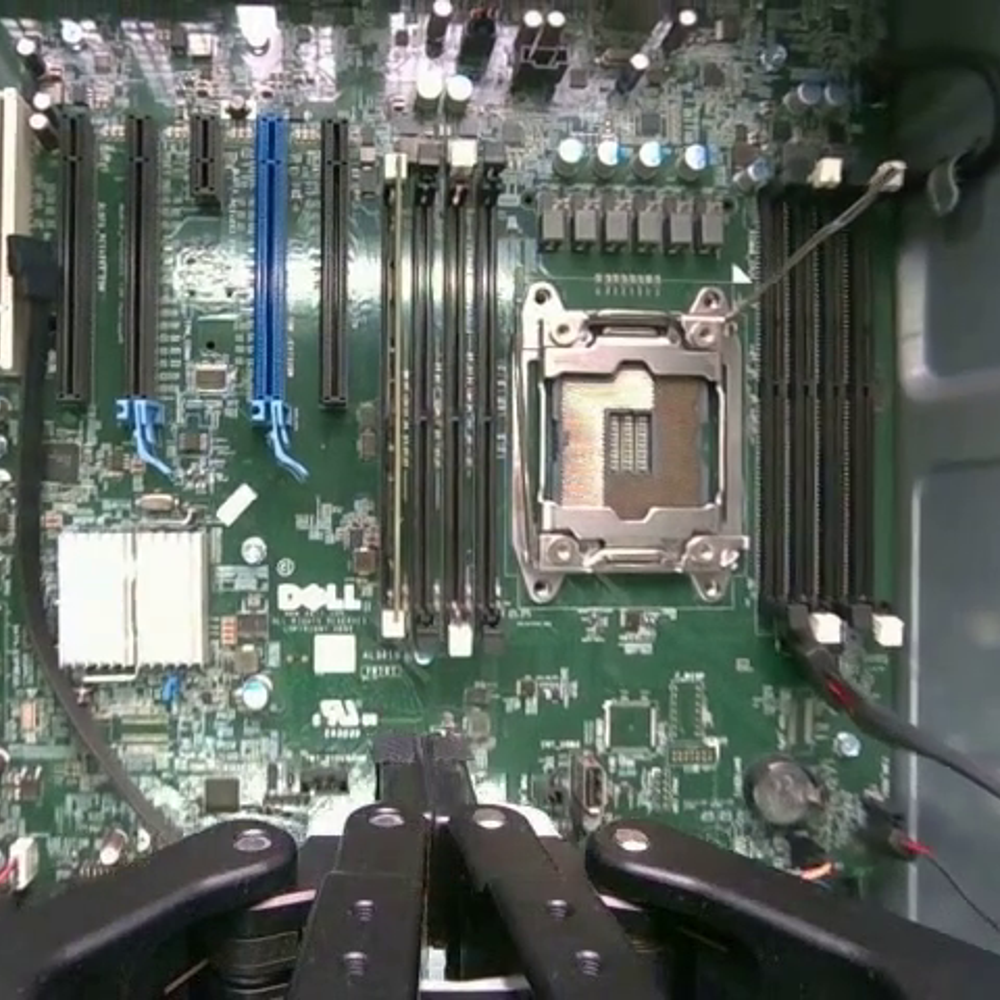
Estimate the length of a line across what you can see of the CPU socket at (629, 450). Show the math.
True size ~ 8.4 cm
Edge pixels: (629, 311), (629, 571)
Size in pixels = 571 - 311 = 260 px
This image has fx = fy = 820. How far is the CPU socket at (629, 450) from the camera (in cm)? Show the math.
Distance = focal length * true size / size in pixels = 820 * 8.4 / 260 = 26.5 cm
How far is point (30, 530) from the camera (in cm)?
25.8
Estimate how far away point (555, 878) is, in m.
0.095
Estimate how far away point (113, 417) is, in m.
0.262
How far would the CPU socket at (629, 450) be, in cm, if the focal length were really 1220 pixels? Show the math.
Distance = focal length * true size / size in pixels = 1220 * 8.4 / 260 = 39.4 cm
